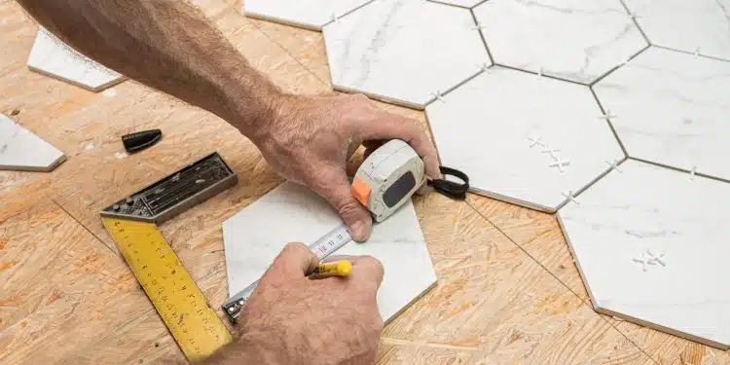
- How much distance lies between the tape measure seen at (315, 247) and the white hexagon tile seen at (524, 136), point to point? (in m) Just the number.
= 0.242
- What size is the white hexagon tile seen at (524, 136) along its longest edge? (in m) Just the number.
= 0.204
